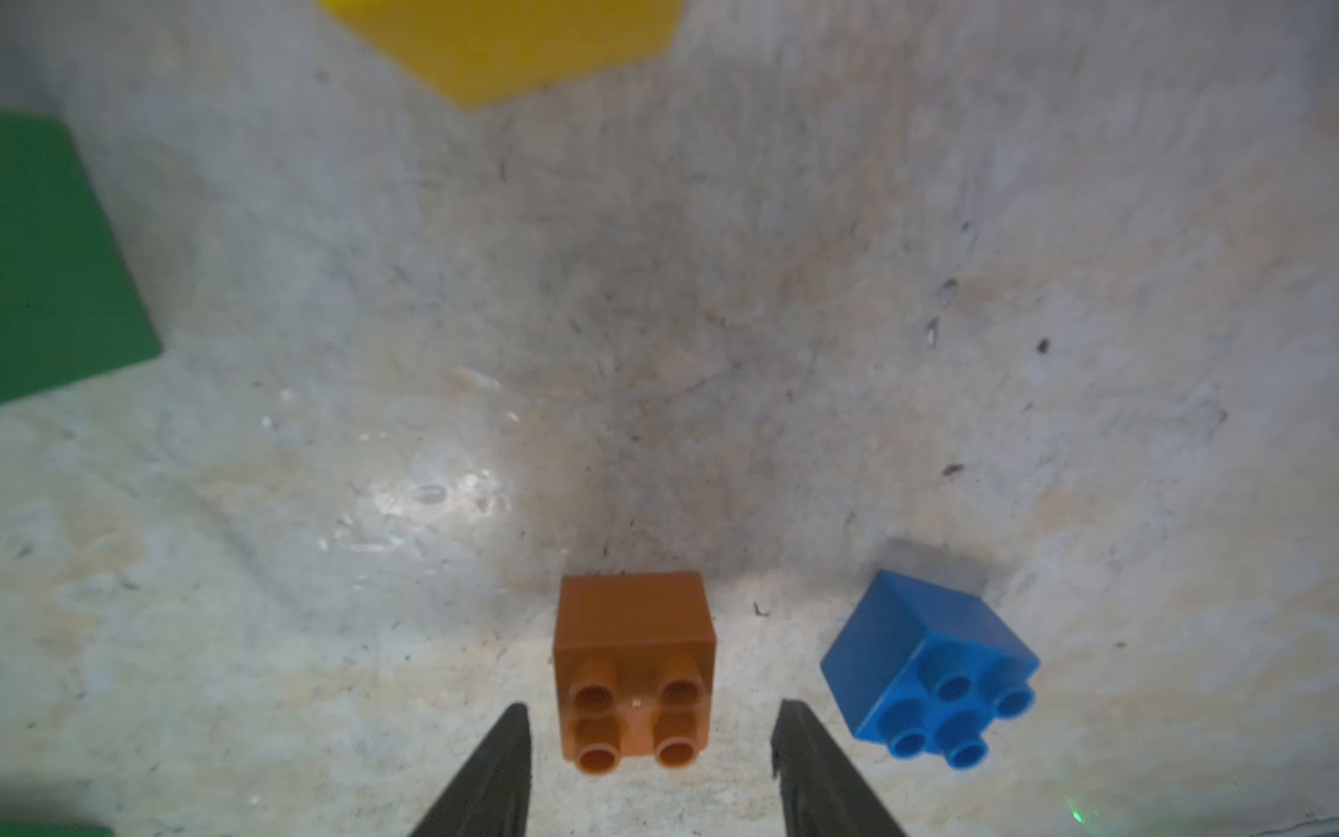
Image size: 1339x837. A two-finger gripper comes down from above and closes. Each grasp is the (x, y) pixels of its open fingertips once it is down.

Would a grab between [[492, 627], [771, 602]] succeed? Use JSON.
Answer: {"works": true}

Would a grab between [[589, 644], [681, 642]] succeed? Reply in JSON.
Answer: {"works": false, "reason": "too_narrow"}

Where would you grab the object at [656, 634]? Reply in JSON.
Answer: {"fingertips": [[515, 652], [750, 634]]}

